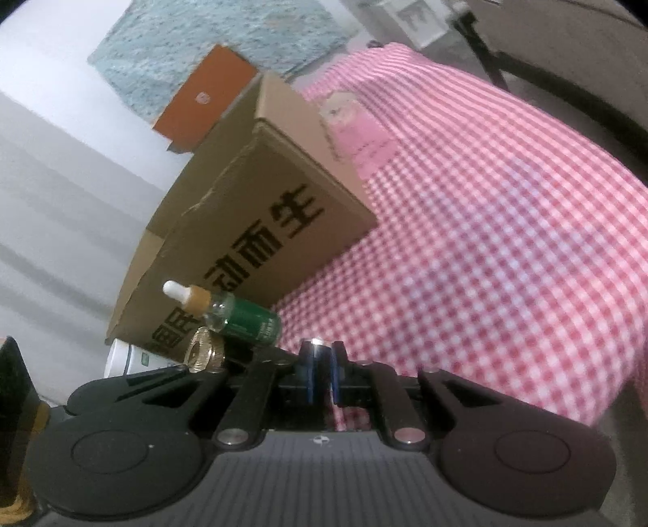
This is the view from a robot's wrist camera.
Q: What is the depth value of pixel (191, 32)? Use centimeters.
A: 113.8 cm.
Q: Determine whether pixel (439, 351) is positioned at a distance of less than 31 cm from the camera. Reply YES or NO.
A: YES.
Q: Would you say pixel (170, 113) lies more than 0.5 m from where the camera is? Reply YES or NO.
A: YES.
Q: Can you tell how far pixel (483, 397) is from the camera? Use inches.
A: 2.7 in.
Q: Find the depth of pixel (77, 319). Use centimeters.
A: 94.3 cm.
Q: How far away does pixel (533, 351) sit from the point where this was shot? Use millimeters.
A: 103 mm.
